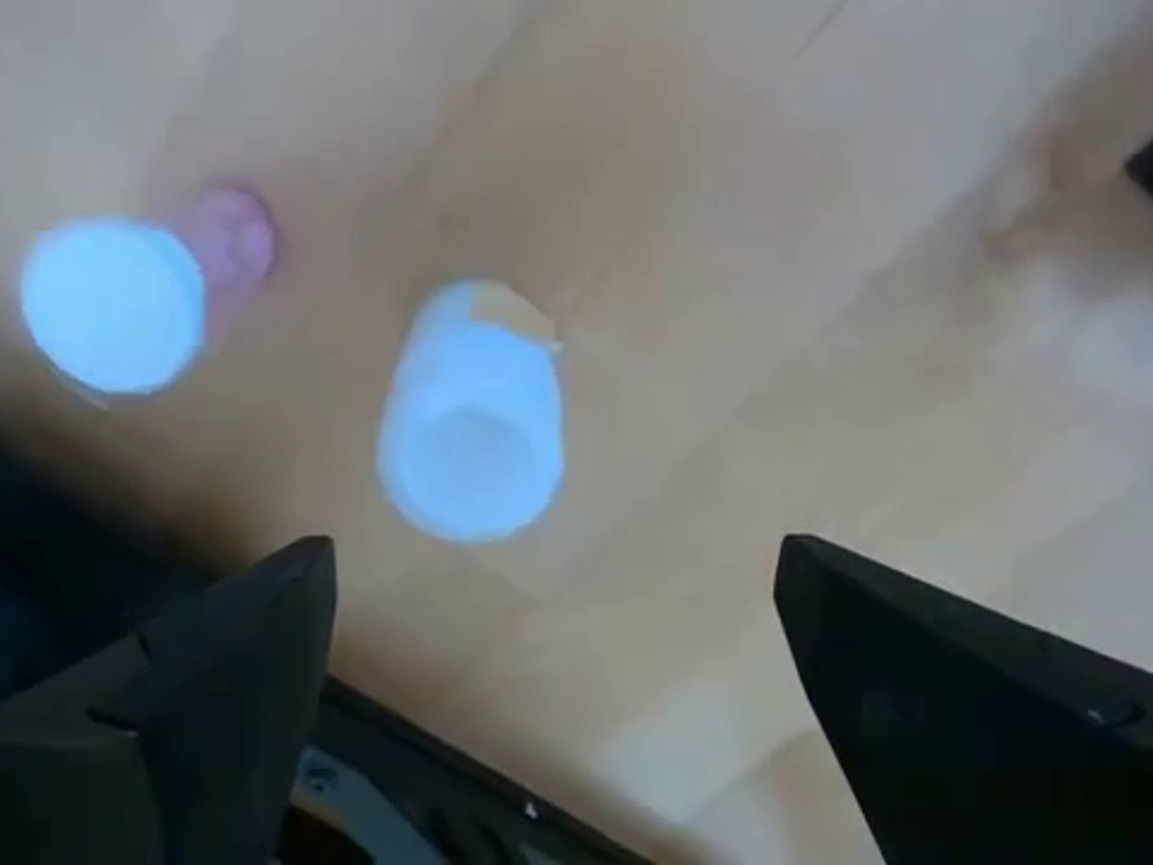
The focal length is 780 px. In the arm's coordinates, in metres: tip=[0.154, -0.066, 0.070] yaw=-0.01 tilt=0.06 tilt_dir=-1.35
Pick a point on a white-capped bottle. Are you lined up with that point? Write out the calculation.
White-capped bottle: pixel (472, 443)
Spot straight below the gripper: (538, 495)
Error right in the image: about -0.011 m
Error up in the image: about 0.010 m
Image right, in the arm's axes = (cos(yaw), sin(yaw)) = (cos(-0.01), sin(-0.01)) = (1.000, -0.010)
Image up, in the arm's axes = (-sin(yaw), cos(yaw)) = (0.010, 1.000)
Move = error right * image right + error up * image up = -0.011 * (1.000, -0.010) + 0.010 * (0.010, 1.000) = (-0.011, 0.010) m
New position = tip + move = (0.154, -0.066) + (-0.011, 0.010) = (0.143, -0.056) m
Distance to move = sqrt((-0.011)^2 + 0.010^2) = 0.015 m
Lined up (within 0.02 m)? 0.015 < 0.02, so yes
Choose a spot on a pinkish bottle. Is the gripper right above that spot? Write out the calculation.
Pinkish bottle: pixel (118, 303)
Spot straight below the gripper: (538, 495)
Error right in the image: about -0.066 m
Error up in the image: about 0.033 m
Image right, in the arm's axes = (cos(yaw), sin(yaw)) = (cos(-0.01), sin(-0.01)) = (1.000, -0.010)
Image up, in the arm's axes = (-sin(yaw), cos(yaw)) = (0.010, 1.000)
Move = error right * image right + error up * image up = -0.066 * (1.000, -0.010) + 0.033 * (0.010, 1.000) = (-0.066, 0.034) m
New position = tip + move = (0.154, -0.066) + (-0.066, 0.034) = (0.088, -0.032) m
Distance to move = sqrt((-0.066)^2 + 0.034^2) = 0.074 m
Lined up (within 0.02 m)? 0.074 >= 0.02, so no
